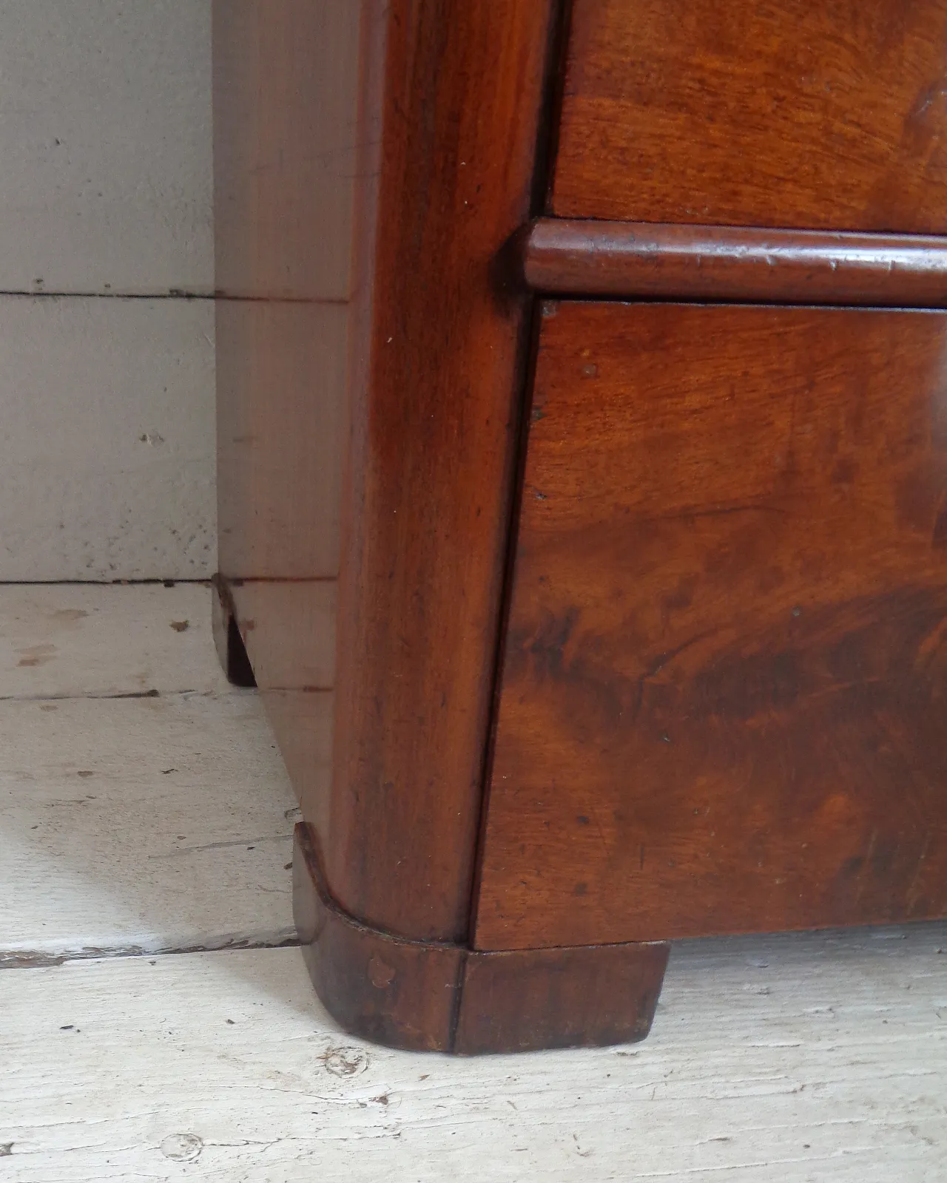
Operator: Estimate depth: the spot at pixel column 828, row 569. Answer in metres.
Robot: 0.626 m
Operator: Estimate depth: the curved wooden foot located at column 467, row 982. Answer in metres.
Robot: 0.654 m
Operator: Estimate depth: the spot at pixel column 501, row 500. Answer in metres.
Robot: 0.596 m
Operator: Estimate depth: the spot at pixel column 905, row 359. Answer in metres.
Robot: 0.606 m
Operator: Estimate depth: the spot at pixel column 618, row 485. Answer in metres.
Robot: 0.598 m
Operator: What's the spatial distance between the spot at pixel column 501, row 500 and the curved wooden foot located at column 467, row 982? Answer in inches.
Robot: 7.1 in
